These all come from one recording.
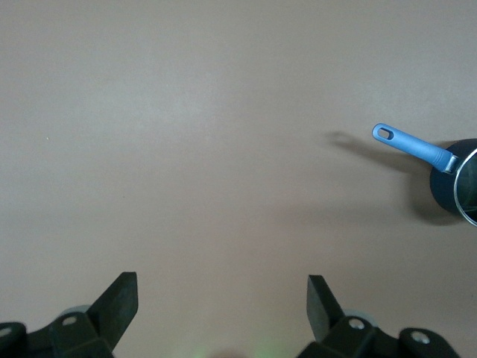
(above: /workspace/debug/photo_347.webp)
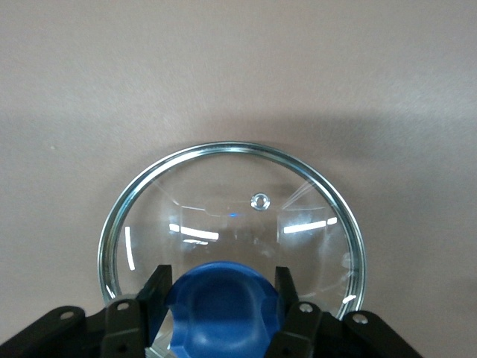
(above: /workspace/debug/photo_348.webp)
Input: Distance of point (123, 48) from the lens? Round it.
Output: approx. 19 cm
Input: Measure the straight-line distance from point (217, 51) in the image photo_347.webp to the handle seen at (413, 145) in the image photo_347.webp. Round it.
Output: approx. 41 cm
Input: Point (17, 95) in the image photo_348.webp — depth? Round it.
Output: approx. 20 cm
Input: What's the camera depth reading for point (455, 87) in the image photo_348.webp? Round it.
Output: approx. 20 cm
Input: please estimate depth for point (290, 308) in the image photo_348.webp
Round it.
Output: approx. 11 cm
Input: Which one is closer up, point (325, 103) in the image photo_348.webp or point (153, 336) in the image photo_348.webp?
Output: point (153, 336) in the image photo_348.webp
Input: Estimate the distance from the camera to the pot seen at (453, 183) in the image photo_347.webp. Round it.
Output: approx. 51 cm
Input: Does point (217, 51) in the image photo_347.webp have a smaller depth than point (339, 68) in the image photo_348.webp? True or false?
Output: false
